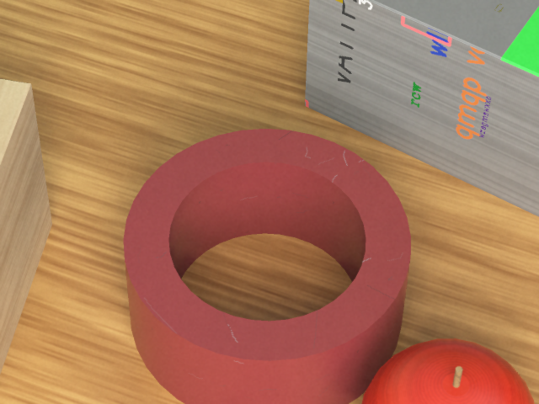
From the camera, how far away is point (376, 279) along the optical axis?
2.091 ft

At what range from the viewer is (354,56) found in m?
0.71

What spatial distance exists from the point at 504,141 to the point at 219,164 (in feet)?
0.39

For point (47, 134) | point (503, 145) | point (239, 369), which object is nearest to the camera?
point (239, 369)

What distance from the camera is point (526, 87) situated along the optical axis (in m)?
0.66

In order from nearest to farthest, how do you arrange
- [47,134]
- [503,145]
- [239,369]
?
[239,369] < [503,145] < [47,134]

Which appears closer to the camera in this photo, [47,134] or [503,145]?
[503,145]

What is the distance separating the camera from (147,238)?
0.65 m

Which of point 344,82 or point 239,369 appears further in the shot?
point 344,82

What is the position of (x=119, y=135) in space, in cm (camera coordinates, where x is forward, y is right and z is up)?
(74.1, -6.6, 2.9)

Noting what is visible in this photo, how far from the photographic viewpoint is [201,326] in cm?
62.3

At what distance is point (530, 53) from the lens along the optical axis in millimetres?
662

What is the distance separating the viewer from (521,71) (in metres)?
0.66

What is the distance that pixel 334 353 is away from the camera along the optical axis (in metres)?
0.62

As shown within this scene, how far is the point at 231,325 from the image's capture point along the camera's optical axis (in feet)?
2.05

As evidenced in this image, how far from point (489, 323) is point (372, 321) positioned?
7.7cm

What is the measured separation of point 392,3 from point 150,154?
0.13m

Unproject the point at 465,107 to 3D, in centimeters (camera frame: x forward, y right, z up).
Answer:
(69.2, 8.1, 3.9)

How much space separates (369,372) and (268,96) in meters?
0.16

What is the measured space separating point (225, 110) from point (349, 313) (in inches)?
6.16

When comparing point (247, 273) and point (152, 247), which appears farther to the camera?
point (247, 273)

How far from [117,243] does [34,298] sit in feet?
0.14

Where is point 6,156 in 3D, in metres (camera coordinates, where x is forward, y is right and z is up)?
(0.621, -0.097, 0.017)
